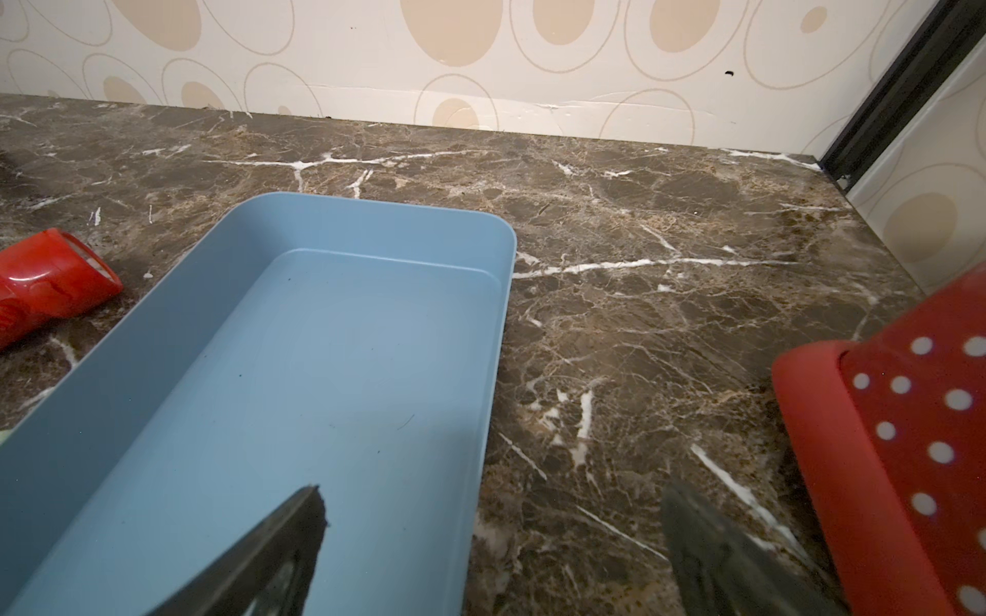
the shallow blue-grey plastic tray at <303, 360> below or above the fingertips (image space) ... above
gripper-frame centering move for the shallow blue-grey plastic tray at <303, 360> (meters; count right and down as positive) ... -0.111, 0.028
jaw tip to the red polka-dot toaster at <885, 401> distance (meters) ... 0.156
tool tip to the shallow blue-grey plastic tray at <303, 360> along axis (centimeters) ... 10.3
